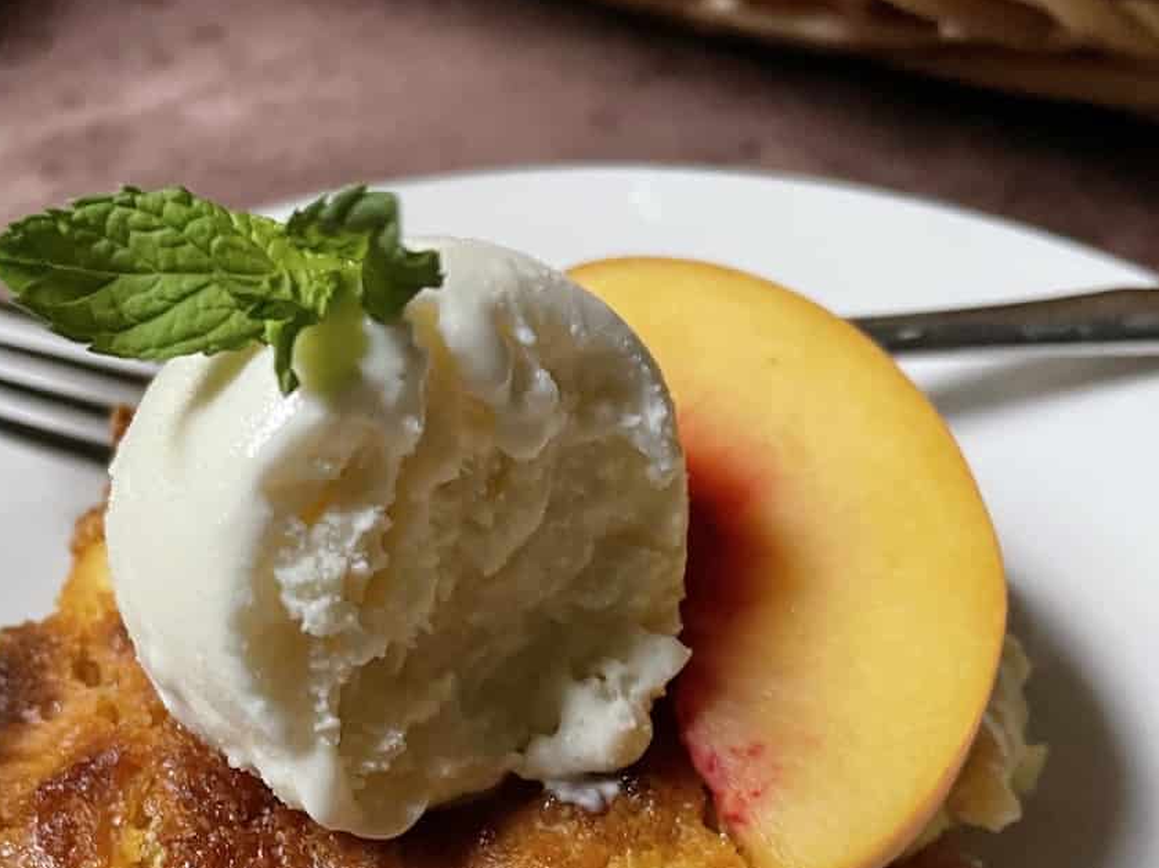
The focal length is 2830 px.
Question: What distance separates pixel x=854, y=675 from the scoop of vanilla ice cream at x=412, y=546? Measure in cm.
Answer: around 4.6 cm

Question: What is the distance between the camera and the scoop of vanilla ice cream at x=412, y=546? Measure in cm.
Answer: around 25.4 cm

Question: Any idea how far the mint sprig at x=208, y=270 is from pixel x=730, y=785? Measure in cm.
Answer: around 6.8 cm

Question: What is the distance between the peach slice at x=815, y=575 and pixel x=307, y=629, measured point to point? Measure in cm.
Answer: around 5.4 cm

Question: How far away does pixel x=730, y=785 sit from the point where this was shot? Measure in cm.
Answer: around 26.6 cm

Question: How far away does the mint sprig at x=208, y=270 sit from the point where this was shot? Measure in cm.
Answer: around 24.9 cm

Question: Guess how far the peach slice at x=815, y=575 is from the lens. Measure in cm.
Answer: around 27.7 cm

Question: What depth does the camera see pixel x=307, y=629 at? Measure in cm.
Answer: around 25.2 cm

